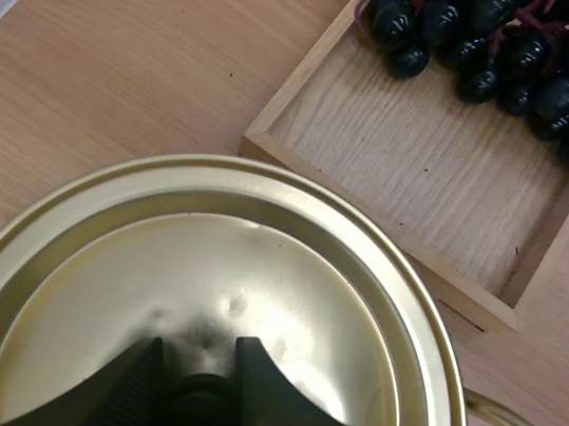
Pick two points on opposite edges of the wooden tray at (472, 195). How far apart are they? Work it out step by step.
Actual span ~ 15.9 cm
Edges: (293, 72), (555, 264)
Span in pixels = sqrt((555 - 293)**2 + (264 - 72)**2) = 325 px
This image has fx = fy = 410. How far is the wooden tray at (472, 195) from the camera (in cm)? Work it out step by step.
Distance = focal length * actual span / span in pixels = 410 * 15.9 / 325 = 20.1 cm
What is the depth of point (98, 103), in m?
0.216
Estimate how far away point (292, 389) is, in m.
0.087
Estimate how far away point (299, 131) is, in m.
0.214
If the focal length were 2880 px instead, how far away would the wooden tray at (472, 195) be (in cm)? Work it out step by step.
Distance = focal length * actual span / span in pixels = 2880 * 15.9 / 325 = 140.9 cm
